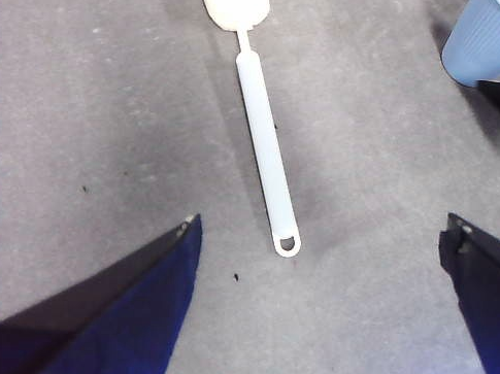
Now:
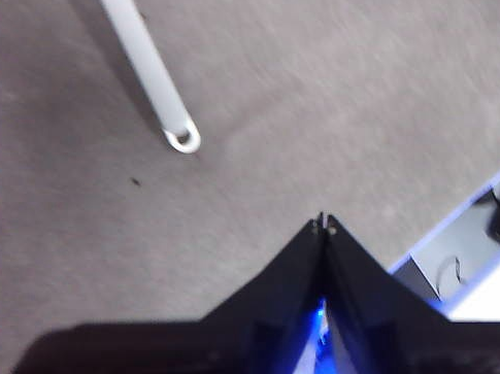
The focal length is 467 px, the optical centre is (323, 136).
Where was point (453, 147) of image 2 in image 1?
out of view
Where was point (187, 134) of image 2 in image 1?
[290, 239]
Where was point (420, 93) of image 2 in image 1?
out of view
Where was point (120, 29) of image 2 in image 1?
[255, 137]
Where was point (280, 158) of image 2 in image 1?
[372, 281]
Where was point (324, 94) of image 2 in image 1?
[424, 225]
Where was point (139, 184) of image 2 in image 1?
[239, 280]
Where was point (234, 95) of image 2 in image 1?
[339, 210]
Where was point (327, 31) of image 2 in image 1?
[435, 164]
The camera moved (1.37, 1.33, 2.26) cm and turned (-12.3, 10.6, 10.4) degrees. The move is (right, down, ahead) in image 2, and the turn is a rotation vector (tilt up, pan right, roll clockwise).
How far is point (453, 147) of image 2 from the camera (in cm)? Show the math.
Match in image 1: out of view, so can't triangulate
Depth ~ 39.4 cm
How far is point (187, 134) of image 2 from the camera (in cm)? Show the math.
Match in image 1: (290, 239)
Lens distortion: small
With the camera's turn undone = (290, 239) rotated by (12.3, -10.6, -10.4) degrees = (214, 151)
Disparity in x = 214 - 187 = 27 px
Pixels from centre = 214 - 323 = -109 px
Depth = (focal length * move right - pixels from centre * move ahead) / disparity = (467 * 1.37 - (-109) * 2.26) / 27 = (639.79 - (-246.34)) / 27 = 886.13 / 27 = 32.8 cm
